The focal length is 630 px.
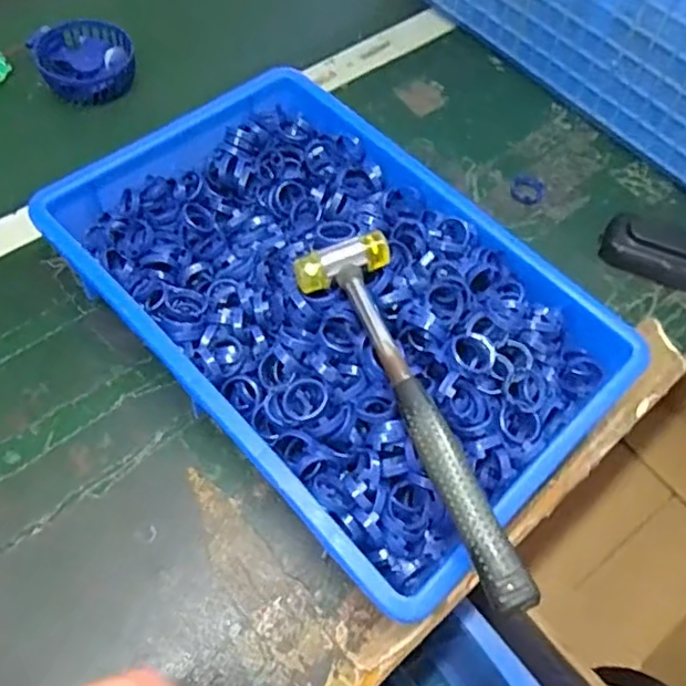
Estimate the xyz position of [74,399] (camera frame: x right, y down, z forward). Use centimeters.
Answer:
(-18.3, 3.9, 43.1)

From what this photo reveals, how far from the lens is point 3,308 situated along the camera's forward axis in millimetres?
461

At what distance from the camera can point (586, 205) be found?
56.1 centimetres

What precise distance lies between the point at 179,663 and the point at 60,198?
0.312 m

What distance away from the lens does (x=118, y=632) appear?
0.374 meters

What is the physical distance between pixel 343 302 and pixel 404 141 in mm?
247

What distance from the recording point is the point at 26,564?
0.383m

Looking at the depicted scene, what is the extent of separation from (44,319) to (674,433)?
0.775 metres

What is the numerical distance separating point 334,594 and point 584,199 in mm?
399

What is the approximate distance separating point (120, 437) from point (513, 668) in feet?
1.201

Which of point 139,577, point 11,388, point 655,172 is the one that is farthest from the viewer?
point 655,172

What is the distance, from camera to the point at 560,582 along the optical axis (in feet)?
2.510

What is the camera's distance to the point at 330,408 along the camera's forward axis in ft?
1.237

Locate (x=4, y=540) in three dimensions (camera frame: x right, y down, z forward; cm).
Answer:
(-20.6, 12.0, 38.5)

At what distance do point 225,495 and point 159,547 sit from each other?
1.96 inches

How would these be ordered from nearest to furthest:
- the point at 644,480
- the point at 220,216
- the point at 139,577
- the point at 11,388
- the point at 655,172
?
the point at 139,577 < the point at 11,388 < the point at 220,216 < the point at 655,172 < the point at 644,480

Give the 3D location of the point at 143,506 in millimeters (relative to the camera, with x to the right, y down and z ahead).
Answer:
(-127, 104, 403)

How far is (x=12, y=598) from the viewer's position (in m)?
0.375

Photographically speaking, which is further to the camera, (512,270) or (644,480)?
(644,480)

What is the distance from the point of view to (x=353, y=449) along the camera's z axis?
0.379 metres

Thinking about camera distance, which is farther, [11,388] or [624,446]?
[624,446]

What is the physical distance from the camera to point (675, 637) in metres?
0.730

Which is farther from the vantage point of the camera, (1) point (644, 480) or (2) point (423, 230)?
(1) point (644, 480)
